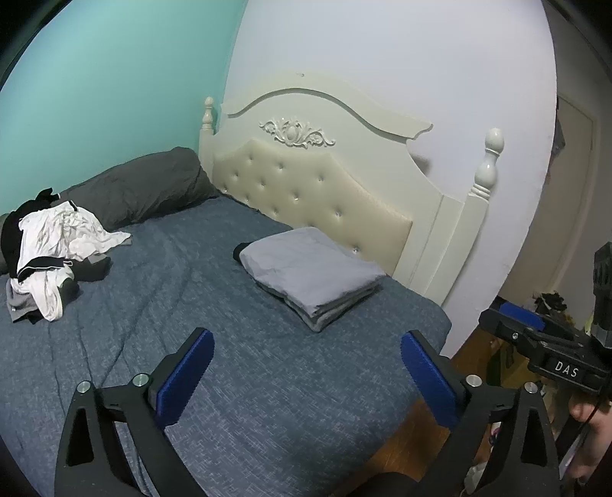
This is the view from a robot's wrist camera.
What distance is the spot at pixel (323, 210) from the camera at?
About 82.8 centimetres from the camera.

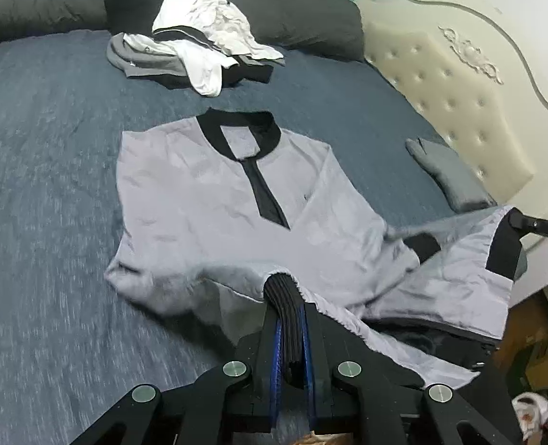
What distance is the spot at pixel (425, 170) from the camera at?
About 83.1 centimetres from the camera.

